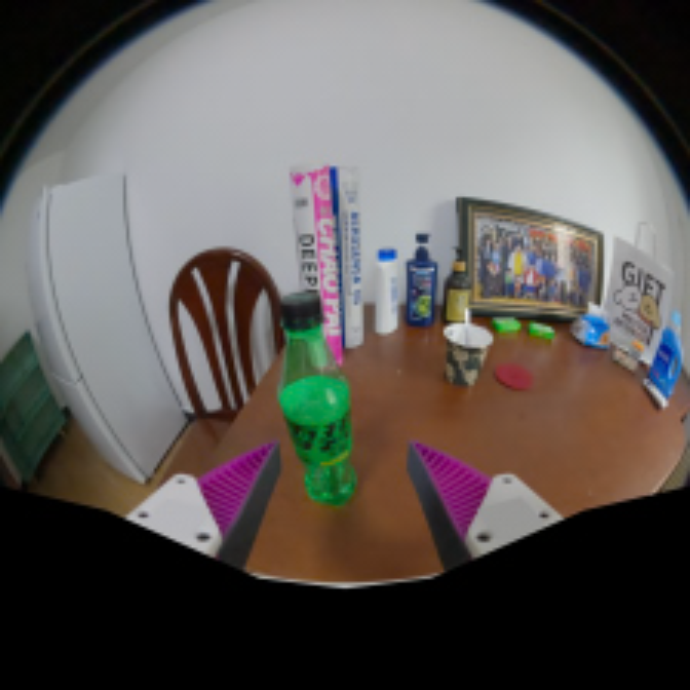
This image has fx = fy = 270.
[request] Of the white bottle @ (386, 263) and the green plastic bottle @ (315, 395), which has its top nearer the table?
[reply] The white bottle
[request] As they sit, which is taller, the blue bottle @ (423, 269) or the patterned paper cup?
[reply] The blue bottle
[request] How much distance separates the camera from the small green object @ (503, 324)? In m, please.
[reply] 0.647 metres
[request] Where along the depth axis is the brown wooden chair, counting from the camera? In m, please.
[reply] 0.756 metres
